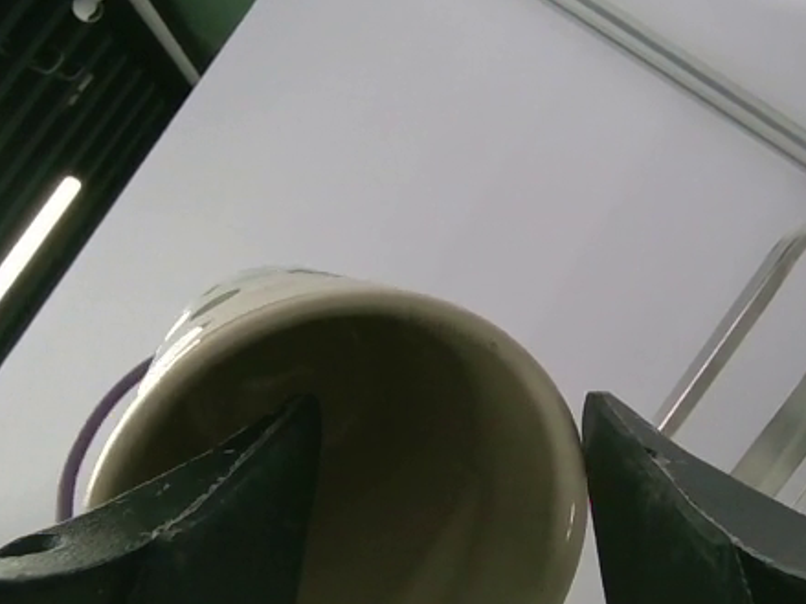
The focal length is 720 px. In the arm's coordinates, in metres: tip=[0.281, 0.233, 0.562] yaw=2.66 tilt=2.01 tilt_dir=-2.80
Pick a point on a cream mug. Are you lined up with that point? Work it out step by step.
Cream mug: pixel (450, 507)
Spot straight below the gripper: (500, 439)
Offset right in the picture ~ -0.022 m
Offset up in the picture ~ 0.019 m, ignoring height (the point only appears below the landing spot because of the viewpoint)
Picture right, in the arm's axes = (cos(yaw), sin(yaw)) = (cos(2.66), sin(2.66)) = (-0.886, 0.463)
Picture up, in the arm's axes = (-sin(yaw), cos(yaw)) = (-0.463, -0.886)
Move = offset right * picture right + offset up * picture up = -0.022 * (-0.886, 0.463) + 0.019 * (-0.463, -0.886) = (0.011, -0.027) m
New position = tip + move = (0.281, 0.233) + (0.011, -0.027) = (0.292, 0.206) m
Length of the move = sqrt(0.011**2 + (-0.027)**2) = 0.029 m
Lined up (within 0.02 m)? 0.029 >= 0.02, so no
